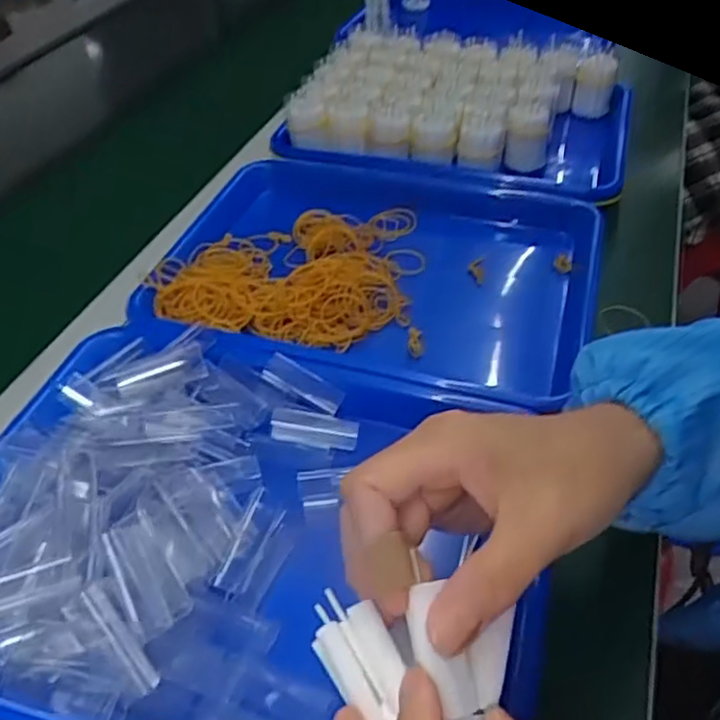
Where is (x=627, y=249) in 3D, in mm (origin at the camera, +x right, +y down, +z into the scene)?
(316, -131, 825)

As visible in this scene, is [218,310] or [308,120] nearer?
[218,310]

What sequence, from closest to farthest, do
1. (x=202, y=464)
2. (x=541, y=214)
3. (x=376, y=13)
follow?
(x=202, y=464)
(x=541, y=214)
(x=376, y=13)

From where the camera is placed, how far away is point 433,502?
278 millimetres

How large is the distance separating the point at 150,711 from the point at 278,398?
189 mm

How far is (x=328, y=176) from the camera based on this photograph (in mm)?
649

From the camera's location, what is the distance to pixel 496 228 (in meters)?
0.596

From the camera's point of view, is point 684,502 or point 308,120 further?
point 308,120

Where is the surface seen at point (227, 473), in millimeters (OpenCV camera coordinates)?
(-75, 64, 392)

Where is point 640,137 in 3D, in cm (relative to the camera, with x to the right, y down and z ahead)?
(32.1, -25.5, 79.7)

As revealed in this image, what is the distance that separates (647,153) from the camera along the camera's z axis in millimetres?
815

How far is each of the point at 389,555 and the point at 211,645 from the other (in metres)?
0.138

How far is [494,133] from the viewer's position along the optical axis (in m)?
0.616

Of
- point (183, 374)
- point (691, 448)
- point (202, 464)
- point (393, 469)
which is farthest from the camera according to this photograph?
point (183, 374)

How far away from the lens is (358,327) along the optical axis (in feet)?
1.689

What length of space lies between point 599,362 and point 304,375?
0.649 ft

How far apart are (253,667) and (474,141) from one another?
467mm

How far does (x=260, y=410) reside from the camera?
43.3cm

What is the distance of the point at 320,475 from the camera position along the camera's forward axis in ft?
1.350

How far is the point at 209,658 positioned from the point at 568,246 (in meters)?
0.416

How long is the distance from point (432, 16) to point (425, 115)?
1.470 ft

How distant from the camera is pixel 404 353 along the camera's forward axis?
1.641 ft

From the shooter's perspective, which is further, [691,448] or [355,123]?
[355,123]
